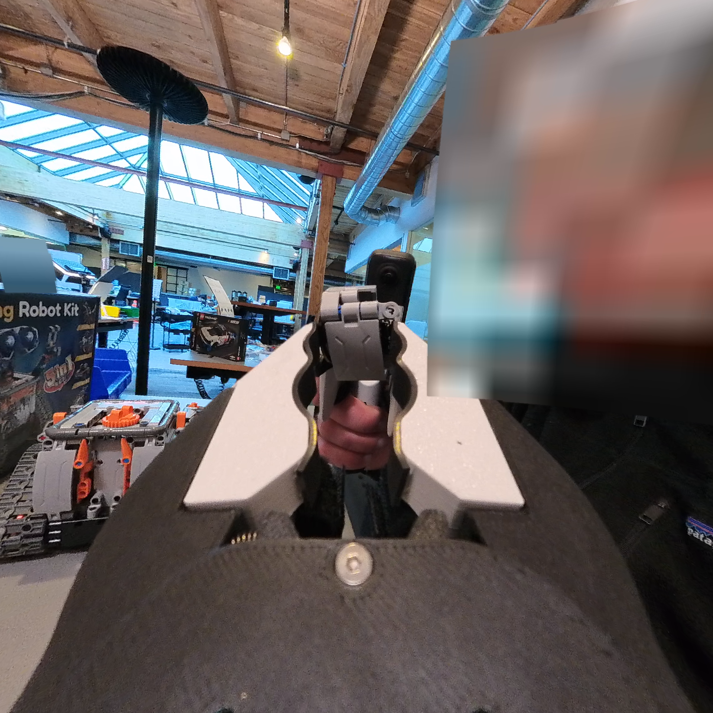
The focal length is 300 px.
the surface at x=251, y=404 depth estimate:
86 millimetres.
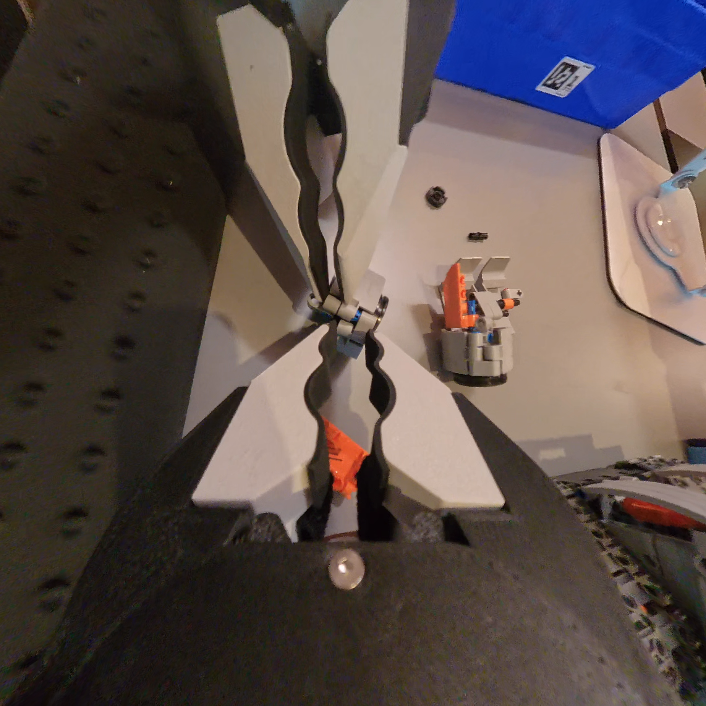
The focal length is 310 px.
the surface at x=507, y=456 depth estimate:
73 millimetres.
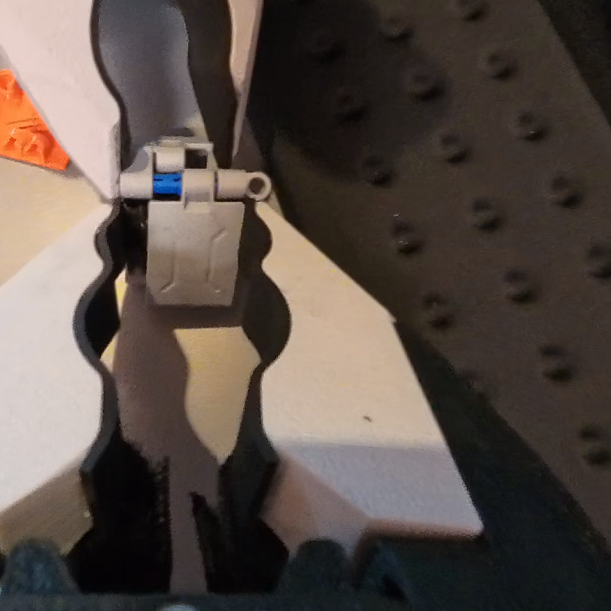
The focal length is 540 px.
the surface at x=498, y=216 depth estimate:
168 millimetres.
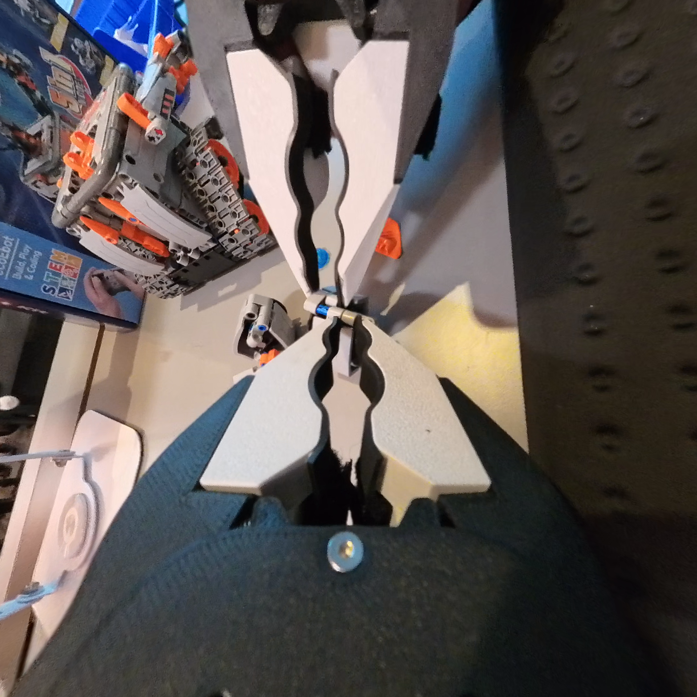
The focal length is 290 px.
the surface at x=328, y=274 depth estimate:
218 millimetres.
